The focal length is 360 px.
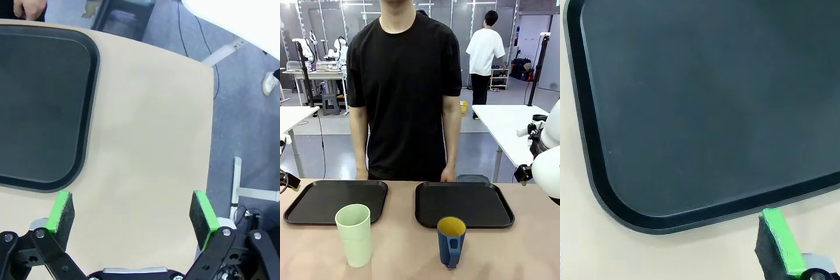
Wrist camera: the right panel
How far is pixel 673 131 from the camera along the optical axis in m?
0.31

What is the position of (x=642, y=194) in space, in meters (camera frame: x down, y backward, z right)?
(0.046, -0.299, -0.048)

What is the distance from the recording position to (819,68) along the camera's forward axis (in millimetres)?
326

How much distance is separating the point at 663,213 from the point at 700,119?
86mm

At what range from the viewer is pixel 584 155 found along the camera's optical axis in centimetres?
29.1

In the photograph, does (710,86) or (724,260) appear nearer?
(724,260)

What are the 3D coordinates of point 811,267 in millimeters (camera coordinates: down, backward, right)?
(39, -103, 35)

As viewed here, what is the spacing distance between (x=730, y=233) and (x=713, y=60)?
15.3cm

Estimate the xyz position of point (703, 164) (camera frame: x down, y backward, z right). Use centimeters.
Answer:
(2.1, -30.6, 0.3)

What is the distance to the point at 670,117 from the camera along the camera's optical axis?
12.28 inches

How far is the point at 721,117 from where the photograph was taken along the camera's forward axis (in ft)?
1.03

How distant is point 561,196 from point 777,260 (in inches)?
9.32

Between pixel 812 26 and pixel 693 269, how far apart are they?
251mm

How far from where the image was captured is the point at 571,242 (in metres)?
0.29

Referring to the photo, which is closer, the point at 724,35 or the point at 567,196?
the point at 567,196

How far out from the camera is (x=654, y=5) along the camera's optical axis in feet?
1.09

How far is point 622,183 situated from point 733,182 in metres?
0.09

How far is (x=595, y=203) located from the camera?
299 mm

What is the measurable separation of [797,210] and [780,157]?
0.05m

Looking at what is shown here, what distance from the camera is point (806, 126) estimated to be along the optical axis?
0.32 m

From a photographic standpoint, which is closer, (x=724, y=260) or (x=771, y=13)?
(x=724, y=260)
